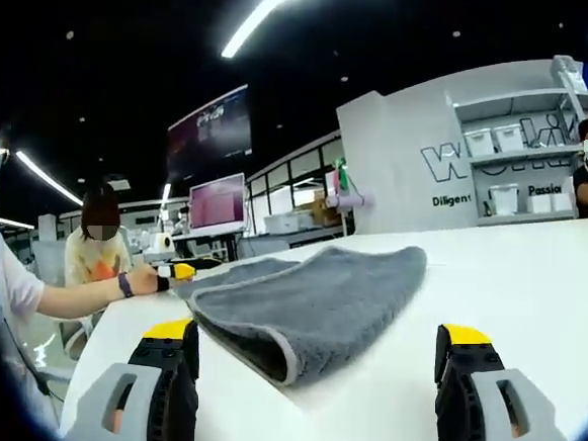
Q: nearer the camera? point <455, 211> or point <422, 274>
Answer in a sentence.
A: Between point <455, 211> and point <422, 274>, the one that comes first in depth is point <422, 274>.
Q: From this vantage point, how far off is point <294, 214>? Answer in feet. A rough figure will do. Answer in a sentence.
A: The distance from the camera to point <294, 214> is 9 ft.
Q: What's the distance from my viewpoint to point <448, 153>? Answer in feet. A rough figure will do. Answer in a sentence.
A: The depth at point <448, 153> is 7 ft.
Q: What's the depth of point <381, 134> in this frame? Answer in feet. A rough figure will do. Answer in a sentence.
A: Measured from the camera, point <381, 134> is 8 ft away.
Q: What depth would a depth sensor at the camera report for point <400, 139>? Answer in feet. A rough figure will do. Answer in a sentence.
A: The distance from the camera to point <400, 139> is 8 ft.
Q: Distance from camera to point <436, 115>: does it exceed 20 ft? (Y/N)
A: N
